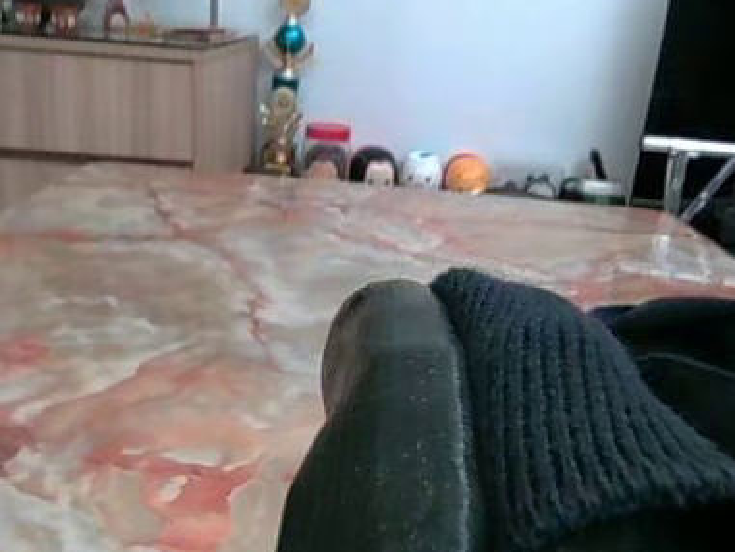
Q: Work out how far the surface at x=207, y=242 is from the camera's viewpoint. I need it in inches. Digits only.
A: 31.3
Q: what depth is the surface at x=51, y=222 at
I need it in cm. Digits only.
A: 82.2
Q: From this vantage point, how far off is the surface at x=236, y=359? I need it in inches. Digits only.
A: 21.7
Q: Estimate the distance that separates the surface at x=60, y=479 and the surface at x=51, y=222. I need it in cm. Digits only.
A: 47.5
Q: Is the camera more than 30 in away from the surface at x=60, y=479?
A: no
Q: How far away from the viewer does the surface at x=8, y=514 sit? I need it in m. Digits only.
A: 0.379
